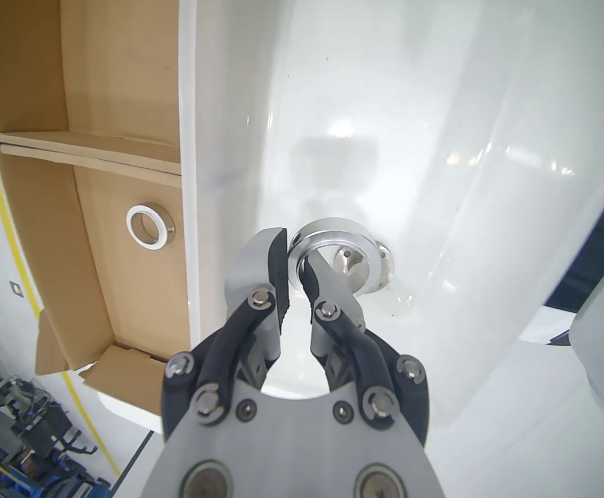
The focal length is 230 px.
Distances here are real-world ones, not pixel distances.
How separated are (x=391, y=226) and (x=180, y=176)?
17.0 cm

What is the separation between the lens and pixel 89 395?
190.1 centimetres

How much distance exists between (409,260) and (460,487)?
0.697 meters

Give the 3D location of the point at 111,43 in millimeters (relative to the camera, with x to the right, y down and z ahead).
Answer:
(-166, -180, 176)

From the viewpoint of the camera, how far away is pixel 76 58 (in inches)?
7.28

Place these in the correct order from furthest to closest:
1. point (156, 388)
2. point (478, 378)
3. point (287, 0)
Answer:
point (156, 388) > point (478, 378) > point (287, 0)

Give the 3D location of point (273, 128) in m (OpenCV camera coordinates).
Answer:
(-0.023, -0.099, 0.186)

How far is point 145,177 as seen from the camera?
149 millimetres

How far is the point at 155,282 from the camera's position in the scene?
27.5 centimetres

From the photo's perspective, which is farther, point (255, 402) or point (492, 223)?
point (492, 223)

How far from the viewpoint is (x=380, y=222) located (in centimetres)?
20.2

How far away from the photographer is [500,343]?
22.1 cm

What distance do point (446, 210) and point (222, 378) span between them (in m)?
0.203

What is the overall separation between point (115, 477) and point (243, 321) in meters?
5.318

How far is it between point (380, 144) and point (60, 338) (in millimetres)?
444

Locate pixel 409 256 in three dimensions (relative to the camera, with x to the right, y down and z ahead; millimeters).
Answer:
(98, 7, 211)

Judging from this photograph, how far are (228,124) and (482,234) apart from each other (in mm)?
215

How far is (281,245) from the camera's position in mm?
127

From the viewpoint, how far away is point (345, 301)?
98mm

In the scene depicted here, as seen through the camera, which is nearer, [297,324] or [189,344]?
[297,324]

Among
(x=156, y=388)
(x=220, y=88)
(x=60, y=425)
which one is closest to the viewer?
(x=220, y=88)

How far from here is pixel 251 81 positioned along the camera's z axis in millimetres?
154
